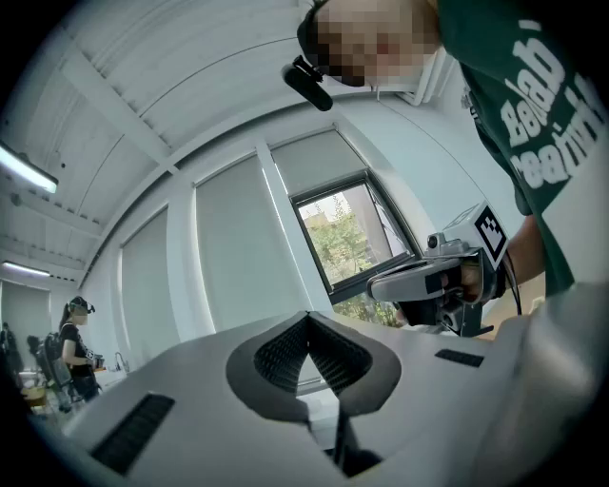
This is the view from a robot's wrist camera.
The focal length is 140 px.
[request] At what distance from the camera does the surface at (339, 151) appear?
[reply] 117 cm
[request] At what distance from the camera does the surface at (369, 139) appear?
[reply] 92 cm
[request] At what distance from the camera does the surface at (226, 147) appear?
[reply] 110 cm
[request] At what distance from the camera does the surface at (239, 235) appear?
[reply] 105 cm
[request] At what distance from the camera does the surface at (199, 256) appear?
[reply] 105 cm
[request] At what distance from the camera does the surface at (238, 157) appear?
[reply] 123 cm
